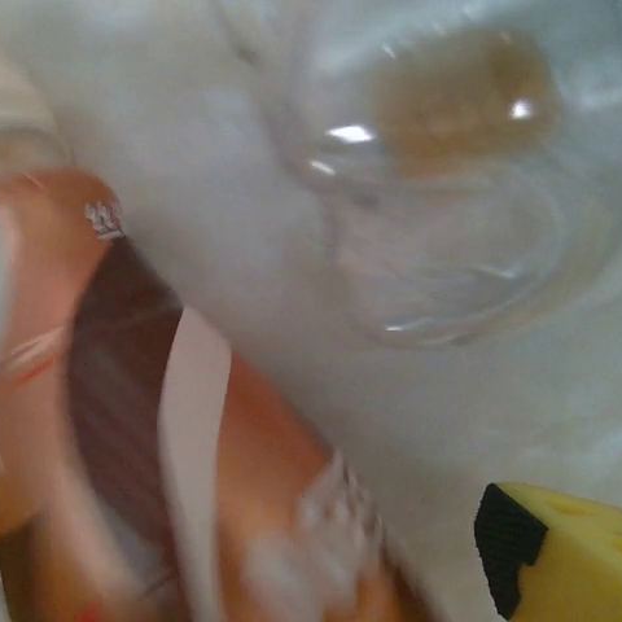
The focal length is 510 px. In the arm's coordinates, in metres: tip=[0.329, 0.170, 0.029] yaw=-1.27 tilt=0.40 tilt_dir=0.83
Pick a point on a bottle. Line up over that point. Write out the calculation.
Bottle: at (126, 420)
Where the gripper would land: (243, 509)
Error right in the image: about -0.010 m
Error up in the image: about 0.024 m
Image right, in the arm's axes = (cos(yaw), sin(yaw)) = (cos(-1.27), sin(-1.27)) = (0.296, -0.955)
Image up, in the arm's axes = (-sin(yaw), cos(yaw)) = (0.955, 0.296)
Move = error right * image right + error up * image up = -0.010 * (0.296, -0.955) + 0.024 * (0.955, 0.296) = (0.020, 0.017) m
New position = tip + move = (0.329, 0.170) + (0.020, 0.017) = (0.349, 0.187) m
Length of the move = sqrt(0.020^2 + 0.017^2) = 0.026 m
Already lined up (within 0.02 m)? 0.026 >= 0.02, so no
